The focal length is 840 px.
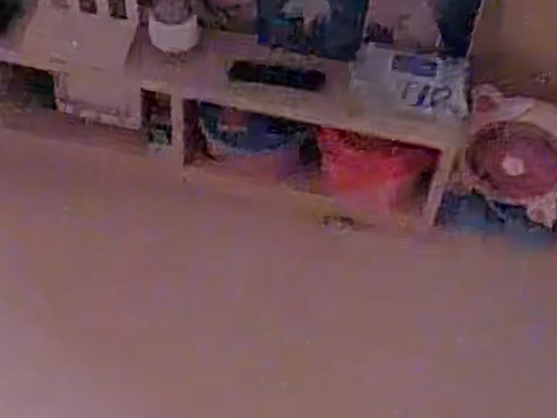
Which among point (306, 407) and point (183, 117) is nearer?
point (306, 407)

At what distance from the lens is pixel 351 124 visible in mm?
1458

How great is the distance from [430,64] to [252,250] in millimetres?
467

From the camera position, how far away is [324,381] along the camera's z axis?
4.212ft

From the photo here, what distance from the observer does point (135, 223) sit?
1.598 meters

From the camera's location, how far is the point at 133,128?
1.624 meters

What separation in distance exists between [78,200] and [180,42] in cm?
37.4

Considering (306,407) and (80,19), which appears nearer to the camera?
(306,407)

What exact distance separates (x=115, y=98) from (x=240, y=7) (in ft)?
1.019

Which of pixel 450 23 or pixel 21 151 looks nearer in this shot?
pixel 450 23

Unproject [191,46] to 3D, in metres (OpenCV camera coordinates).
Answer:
(-0.161, -0.299, 1.530)

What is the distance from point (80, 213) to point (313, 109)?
1.689 feet

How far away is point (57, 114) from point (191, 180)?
29.9cm

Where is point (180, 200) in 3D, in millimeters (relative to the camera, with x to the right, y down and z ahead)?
(-189, -17, 1600)

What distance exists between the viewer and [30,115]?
1631 mm

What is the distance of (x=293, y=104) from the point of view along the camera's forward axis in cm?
148.8

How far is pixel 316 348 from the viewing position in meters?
1.322

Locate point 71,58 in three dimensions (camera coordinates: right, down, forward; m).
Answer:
(-0.394, -0.286, 1.576)

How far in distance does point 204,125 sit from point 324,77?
0.855ft

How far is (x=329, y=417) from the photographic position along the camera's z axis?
1.251m

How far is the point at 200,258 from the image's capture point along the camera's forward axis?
5.293 feet
